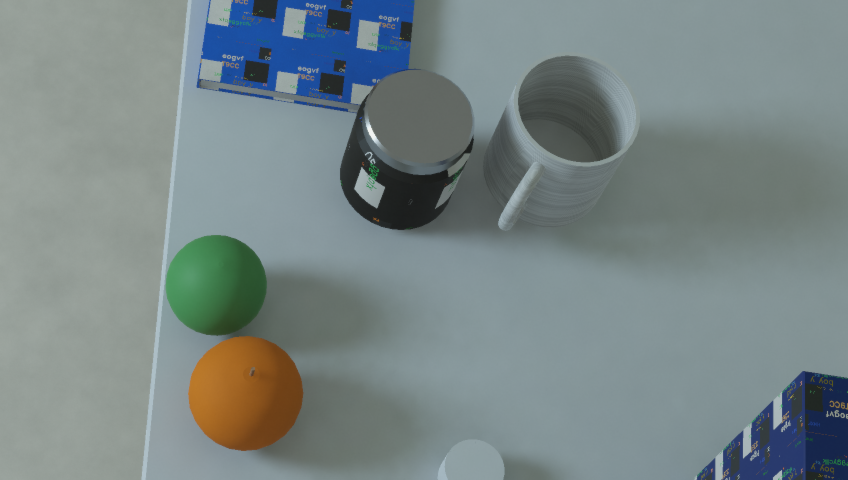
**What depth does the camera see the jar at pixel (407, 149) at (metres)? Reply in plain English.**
The jar at pixel (407, 149) sits 1.24 m from the camera.

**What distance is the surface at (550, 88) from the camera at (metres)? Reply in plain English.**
From the lens, the surface at (550, 88) is about 1.34 m away.

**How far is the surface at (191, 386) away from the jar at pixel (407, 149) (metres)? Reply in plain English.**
The surface at (191, 386) and the jar at pixel (407, 149) are 0.21 m apart.

